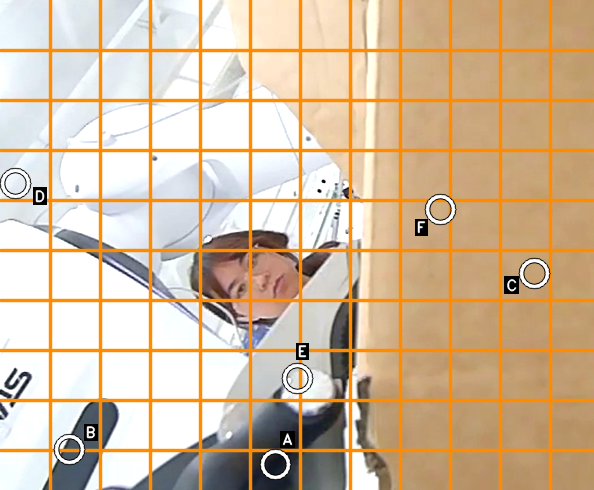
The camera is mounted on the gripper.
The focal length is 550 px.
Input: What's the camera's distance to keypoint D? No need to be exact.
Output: approx. 480 centimetres
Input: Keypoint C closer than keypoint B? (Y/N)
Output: Y
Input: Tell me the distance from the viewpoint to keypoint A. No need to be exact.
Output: approx. 8 centimetres
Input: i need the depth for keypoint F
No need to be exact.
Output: approx. 7 centimetres
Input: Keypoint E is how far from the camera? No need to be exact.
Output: approx. 9 centimetres
